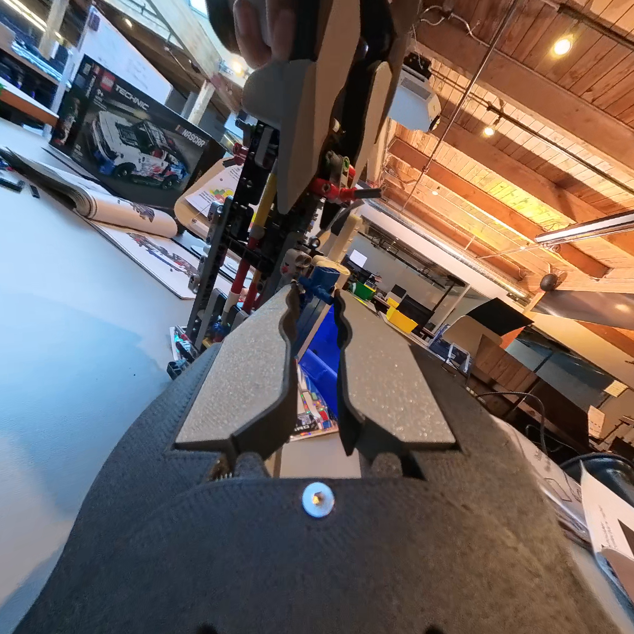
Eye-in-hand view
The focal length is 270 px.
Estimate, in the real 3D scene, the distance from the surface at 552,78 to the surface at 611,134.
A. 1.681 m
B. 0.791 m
B

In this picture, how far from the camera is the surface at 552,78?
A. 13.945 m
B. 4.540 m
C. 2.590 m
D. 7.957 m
C

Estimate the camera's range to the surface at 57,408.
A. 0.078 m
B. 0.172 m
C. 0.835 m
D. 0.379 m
B

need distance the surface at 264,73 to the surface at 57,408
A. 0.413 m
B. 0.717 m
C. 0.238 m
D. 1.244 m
C

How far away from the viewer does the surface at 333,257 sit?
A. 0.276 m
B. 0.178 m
B

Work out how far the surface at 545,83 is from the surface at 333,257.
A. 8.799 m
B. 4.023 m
B

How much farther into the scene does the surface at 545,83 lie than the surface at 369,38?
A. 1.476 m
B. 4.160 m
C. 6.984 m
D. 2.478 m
D

